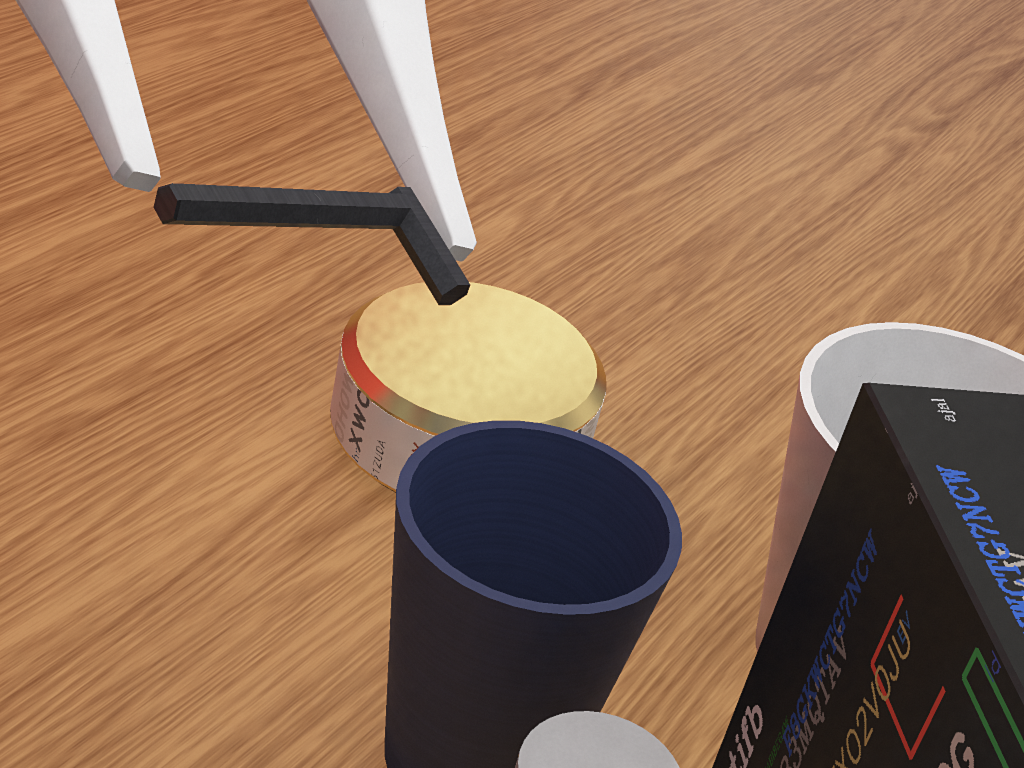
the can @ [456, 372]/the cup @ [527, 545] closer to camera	the cup
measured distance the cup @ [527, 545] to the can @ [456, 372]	3.9 inches
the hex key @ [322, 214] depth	10.1 inches
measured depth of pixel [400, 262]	24.8 inches
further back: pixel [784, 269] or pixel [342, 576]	pixel [784, 269]
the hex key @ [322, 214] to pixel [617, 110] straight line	20.8 inches
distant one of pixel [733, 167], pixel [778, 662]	pixel [733, 167]
